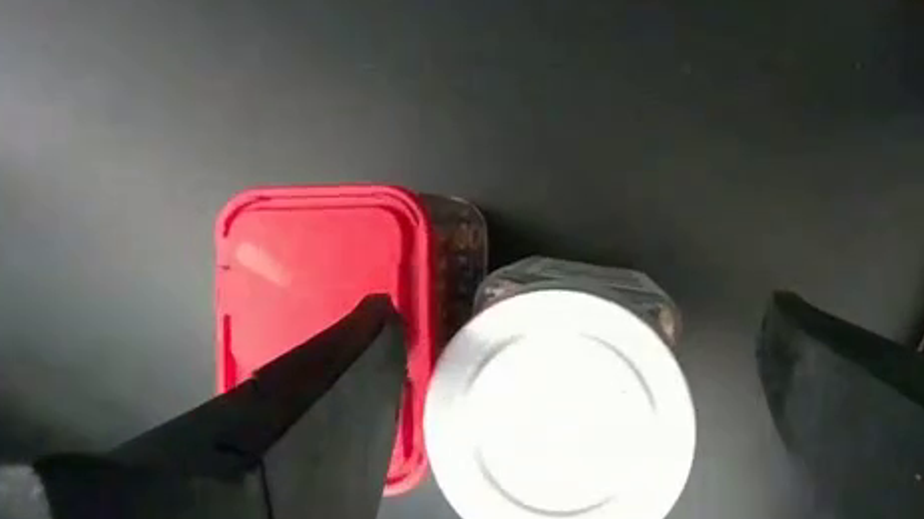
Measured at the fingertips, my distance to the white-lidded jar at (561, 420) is 1.6 centimeters.
